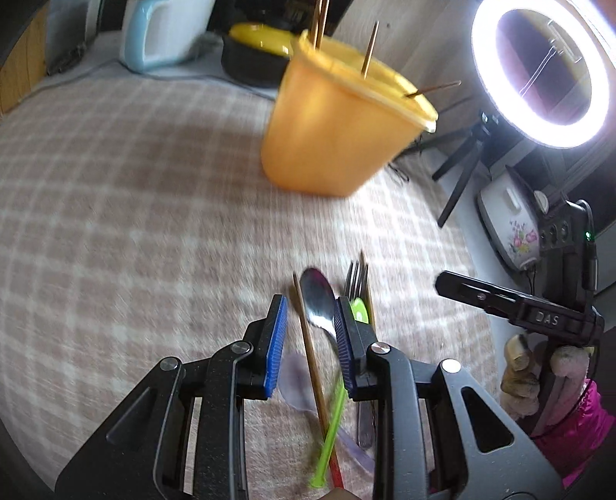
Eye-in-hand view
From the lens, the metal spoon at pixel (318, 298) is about nineteen centimetres away.
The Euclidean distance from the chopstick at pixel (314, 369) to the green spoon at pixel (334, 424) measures five centimetres.
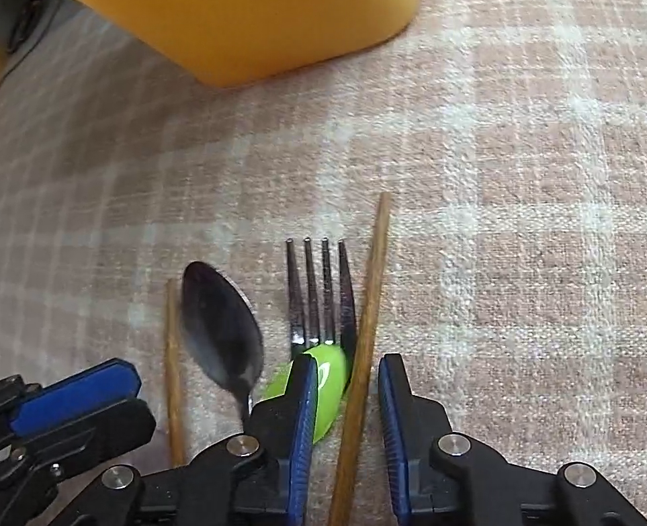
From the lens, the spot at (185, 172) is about nineteen centimetres away.
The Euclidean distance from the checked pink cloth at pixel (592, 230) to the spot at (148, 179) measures twenty centimetres.
